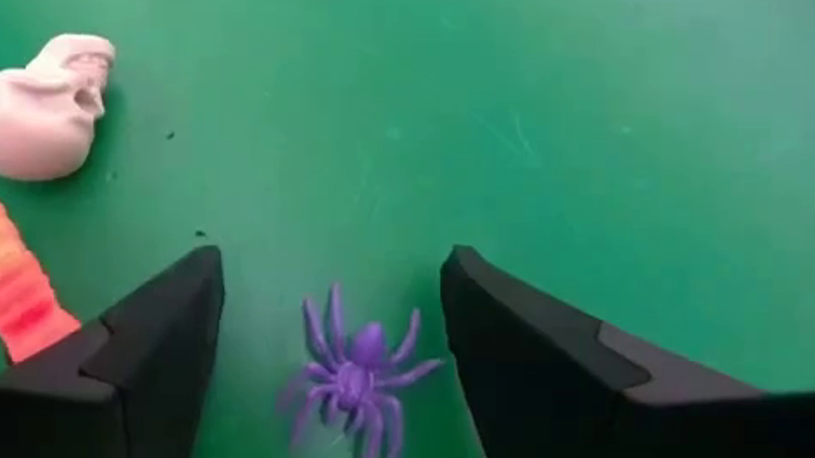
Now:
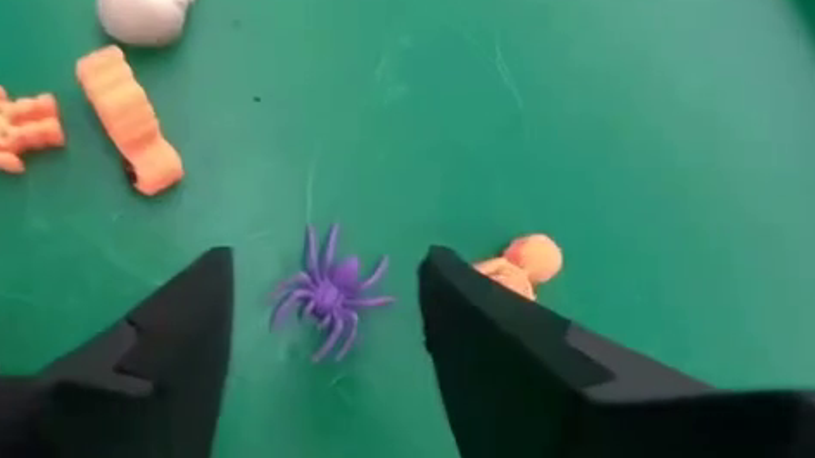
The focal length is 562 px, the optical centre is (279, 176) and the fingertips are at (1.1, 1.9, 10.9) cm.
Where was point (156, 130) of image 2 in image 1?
[49, 301]
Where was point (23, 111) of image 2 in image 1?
out of view
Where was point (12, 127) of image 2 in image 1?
out of view
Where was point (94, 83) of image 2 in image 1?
out of view
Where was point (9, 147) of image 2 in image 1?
out of view
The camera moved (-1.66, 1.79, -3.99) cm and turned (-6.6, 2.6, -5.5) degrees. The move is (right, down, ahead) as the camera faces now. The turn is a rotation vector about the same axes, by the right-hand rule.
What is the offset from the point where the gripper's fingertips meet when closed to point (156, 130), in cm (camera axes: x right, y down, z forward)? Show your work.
Same point in image 1: (49, 301)
Lens distortion: small
Corrected for the turn = (49, 301) rotated by (6.6, -2.6, 5.5) degrees = (15, 213)
Disparity in x = 15 - 156 = -141 px
Pixels from centre = 15 - 279 = -264 px
Depth = (focal length × move right - pixels from centre × move ahead) / disparity = (562 × (-1.66) - (-264) × (-3.99)) / (-141) = (-932.92 - 1053.36) / (-141) = -1986.28 / (-141) = 14.1 cm
Right of the camera = (x - centre x) × depth / focal length = (156 - 279) × 14.1 / 562 = -3.1 cm
Down from the camera = (y - centre y) × depth / focal length = (130 - 176) × 14.1 / 562 = -1.2 cm
Offset = (right, down, depth) - fingertips = (-3.1, -1.2, 14.1) - (1.1, 1.9, 10.9) = (-4.2, -3.1, 3.2) cm
Between the fingers? no
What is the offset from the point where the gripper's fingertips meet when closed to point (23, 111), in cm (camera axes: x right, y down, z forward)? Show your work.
Same point in image 1: out of view, so can't triangulate
Estimated depth ≈ 13.5 cm
Right of the camera = (x - centre x) × depth / focal length = (23 - 279) × 13.5 / 562 = -6.1 cm
Down from the camera = (y - centre y) × depth / focal length = (111 - 176) × 13.5 / 562 = -1.6 cm
Offset = (right, down, depth) - fingertips = (-6.1, -1.6, 13.5) - (1.1, 1.9, 10.9) = (-7.2, -3.5, 2.6) cm
Between the fingers? no
